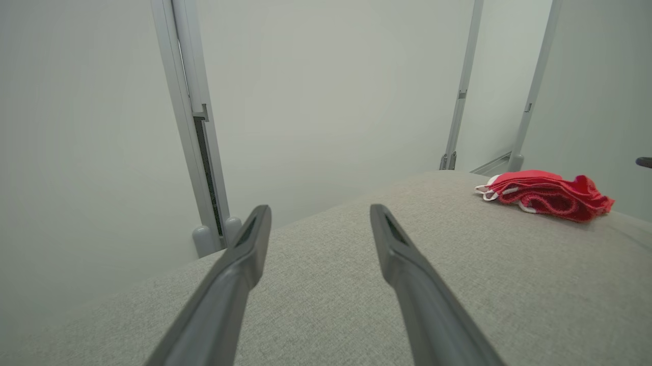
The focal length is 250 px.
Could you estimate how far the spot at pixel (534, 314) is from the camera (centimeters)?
Its depth is about 19.7 cm.
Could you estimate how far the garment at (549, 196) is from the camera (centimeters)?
Its depth is about 34.0 cm.
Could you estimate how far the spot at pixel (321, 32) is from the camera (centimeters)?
Its depth is about 58.2 cm.
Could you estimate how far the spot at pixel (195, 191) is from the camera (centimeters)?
Its depth is about 54.3 cm.
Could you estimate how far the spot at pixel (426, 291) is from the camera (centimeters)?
Its depth is about 6.6 cm.
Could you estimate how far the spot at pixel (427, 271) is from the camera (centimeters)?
Its depth is about 7.1 cm.
